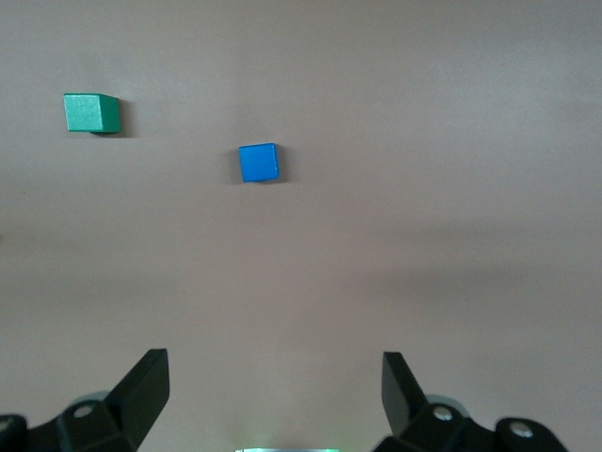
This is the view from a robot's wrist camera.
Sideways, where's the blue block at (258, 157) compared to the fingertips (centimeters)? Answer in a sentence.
The arm's lateral step to align the jaws with the blue block at (258, 157) is 4.9 centimeters to the left.
